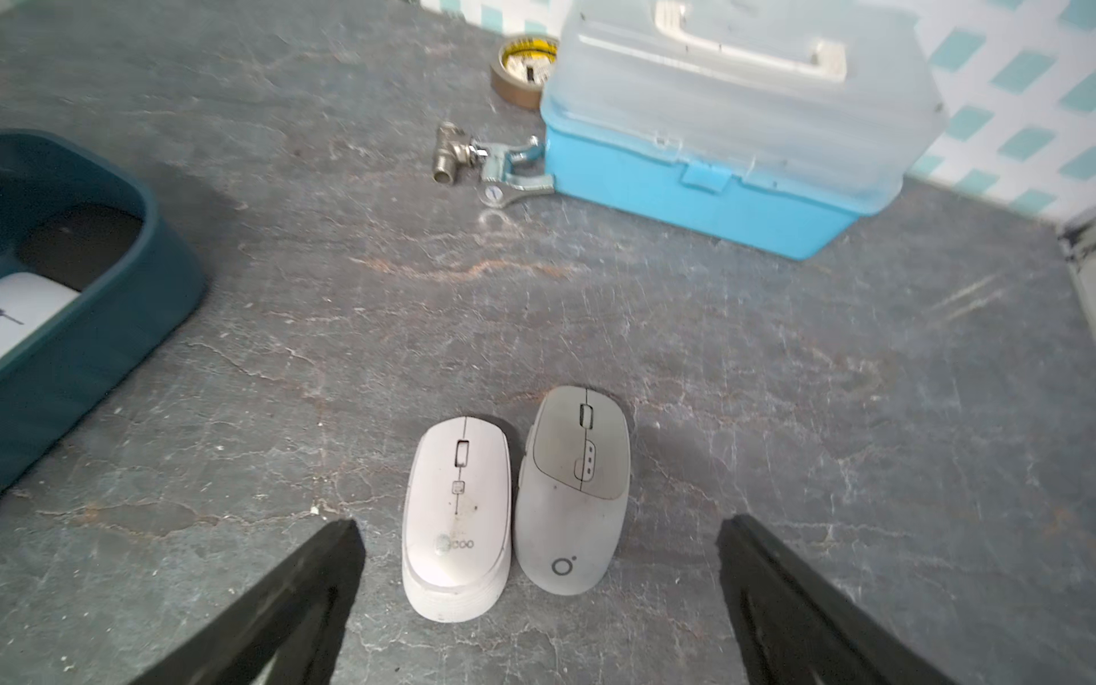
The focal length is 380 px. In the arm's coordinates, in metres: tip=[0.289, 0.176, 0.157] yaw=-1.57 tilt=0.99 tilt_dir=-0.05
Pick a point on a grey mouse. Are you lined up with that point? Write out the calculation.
Grey mouse: at (572, 491)
Spot straight below the gripper: (522, 560)
Gap right in the picture: about 0.025 m
Gap up in the picture: about 0.030 m
Picture right, in the arm's axes = (cos(yaw), sin(yaw)) = (cos(-1.57), sin(-1.57)) = (0.001, -1.000)
Picture up, in the arm's axes = (-sin(yaw), cos(yaw)) = (1.000, 0.001)
Move = gap right * picture right + gap up * picture up = 0.025 * (0.001, -1.000) + 0.030 * (1.000, 0.001) = (0.030, -0.025) m
New position = tip + move = (0.289, 0.176) + (0.030, -0.025) = (0.319, 0.151) m
Length of the move = sqrt(0.030^2 + (-0.025)^2) = 0.039 m
Lined up (within 0.02 m)? 0.039 >= 0.02, so no
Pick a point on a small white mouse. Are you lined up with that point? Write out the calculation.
Small white mouse: at (457, 522)
Spot straight below the gripper: (522, 560)
Gap right in the picture: about -0.035 m
Gap up in the picture: about 0.016 m
Picture right, in the arm's axes = (cos(yaw), sin(yaw)) = (cos(-1.57), sin(-1.57)) = (0.001, -1.000)
Picture up, in the arm's axes = (-sin(yaw), cos(yaw)) = (1.000, 0.001)
Move = gap right * picture right + gap up * picture up = -0.035 * (0.001, -1.000) + 0.016 * (1.000, 0.001) = (0.016, 0.035) m
New position = tip + move = (0.289, 0.176) + (0.016, 0.035) = (0.305, 0.211) m
Length of the move = sqrt(0.016^2 + 0.035^2) = 0.038 m
Lined up (within 0.02 m)? 0.038 >= 0.02, so no
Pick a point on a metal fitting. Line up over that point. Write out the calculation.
Metal fitting: at (457, 154)
Spot straight below the gripper: (522, 560)
Gap right in the picture: about -0.069 m
Gap up in the picture: about 0.299 m
Picture right, in the arm's axes = (cos(yaw), sin(yaw)) = (cos(-1.57), sin(-1.57)) = (0.001, -1.000)
Picture up, in the arm's axes = (-sin(yaw), cos(yaw)) = (1.000, 0.001)
Move = gap right * picture right + gap up * picture up = -0.069 * (0.001, -1.000) + 0.299 * (1.000, 0.001) = (0.299, 0.069) m
New position = tip + move = (0.289, 0.176) + (0.299, 0.069) = (0.588, 0.245) m
Length of the move = sqrt(0.299^2 + 0.069^2) = 0.307 m
Lined up before moving (within 0.02 m)? 0.307 >= 0.02, so no
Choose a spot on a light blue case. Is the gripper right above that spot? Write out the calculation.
Light blue case: at (700, 184)
Spot straight below the gripper: (522, 560)
Gap right in the picture: about 0.132 m
Gap up in the picture: about 0.245 m
Picture right, in the arm's axes = (cos(yaw), sin(yaw)) = (cos(-1.57), sin(-1.57)) = (0.001, -1.000)
Picture up, in the arm's axes = (-sin(yaw), cos(yaw)) = (1.000, 0.001)
Move = gap right * picture right + gap up * picture up = 0.132 * (0.001, -1.000) + 0.245 * (1.000, 0.001) = (0.245, -0.132) m
New position = tip + move = (0.289, 0.176) + (0.245, -0.132) = (0.534, 0.044) m
Length of the move = sqrt(0.245^2 + (-0.132)^2) = 0.278 m
Lined up (within 0.02 m)? 0.278 >= 0.02, so no
